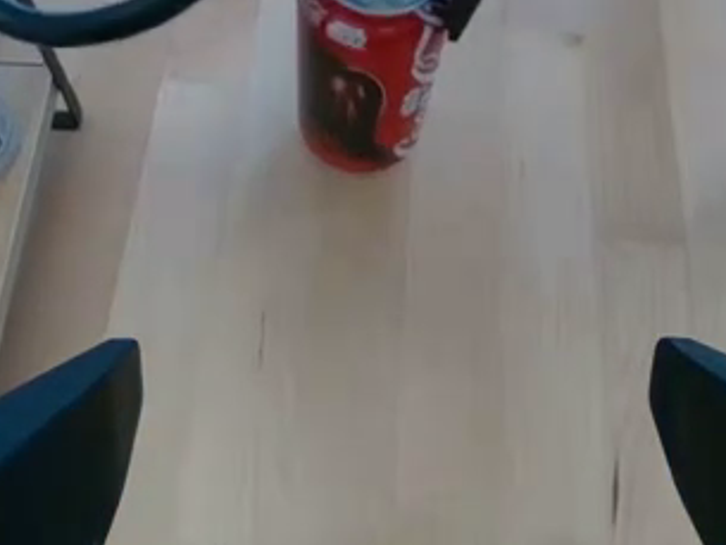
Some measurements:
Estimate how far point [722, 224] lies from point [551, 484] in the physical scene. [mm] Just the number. 166
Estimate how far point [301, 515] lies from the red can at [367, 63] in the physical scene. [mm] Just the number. 196
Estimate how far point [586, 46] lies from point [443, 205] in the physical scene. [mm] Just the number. 137
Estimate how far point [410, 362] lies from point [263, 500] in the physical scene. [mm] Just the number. 92
